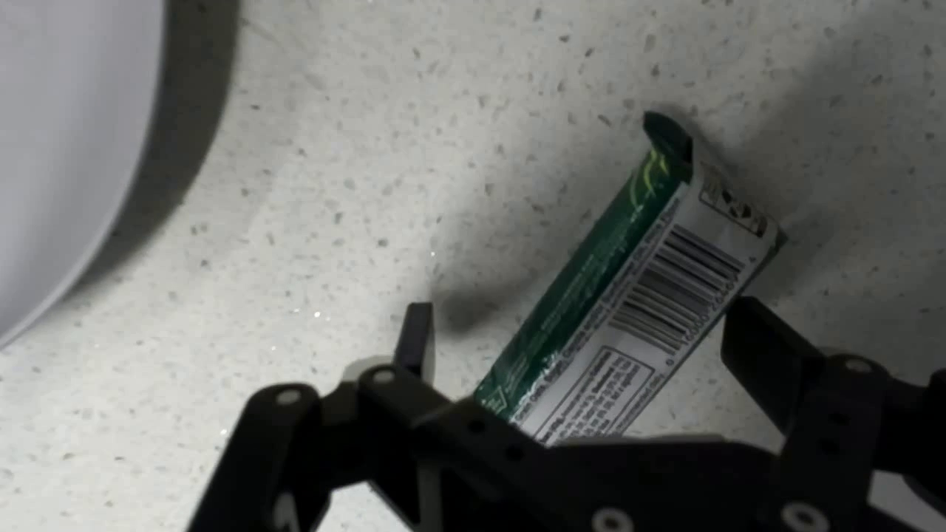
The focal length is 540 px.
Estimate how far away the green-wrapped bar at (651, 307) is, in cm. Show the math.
True size ≈ 4.3 cm
Edge pixels: (570, 258), (703, 339)
Size in the image = √((703 - 570)² + (339 - 258)²) = 156 px
Depth = focal length · true size / size in the image = 540 · 4.3 / 156 = 14.9 cm
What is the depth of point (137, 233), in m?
0.146
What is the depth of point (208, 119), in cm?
13.6
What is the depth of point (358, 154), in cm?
14.3
